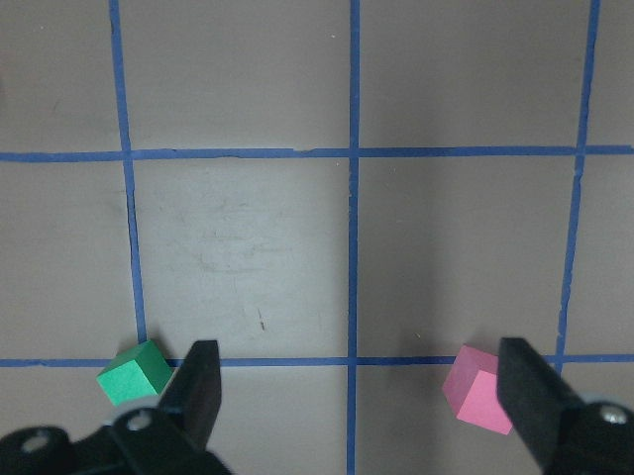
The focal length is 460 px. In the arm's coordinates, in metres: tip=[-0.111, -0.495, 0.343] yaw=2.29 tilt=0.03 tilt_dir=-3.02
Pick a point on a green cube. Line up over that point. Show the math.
Green cube: pixel (140, 373)
Where the gripper would land: (337, 214)
Gap right in the image ≈ -0.206 m
Gap up in the image ≈ -0.157 m
Image right, in the arm's axes = (cos(yaw), sin(yaw)) = (cos(2.29), sin(2.29)) = (-0.659, 0.752)
Image up, in the arm's axes = (-sin(yaw), cos(yaw)) = (-0.752, -0.659)
Move = gap right · image right + gap up · image up = -0.206 · (-0.659, 0.752) + (-0.157) · (-0.752, -0.659) = (0.254, -0.051) m
New position = tip + move = (-0.111, -0.495) + (0.254, -0.051) = (0.143, -0.546) m
Length of the move = √(0.254² + (-0.051)²) = 0.259 m
Already lined up (within 0.02 m)? 0.259 ≥ 0.02, so no
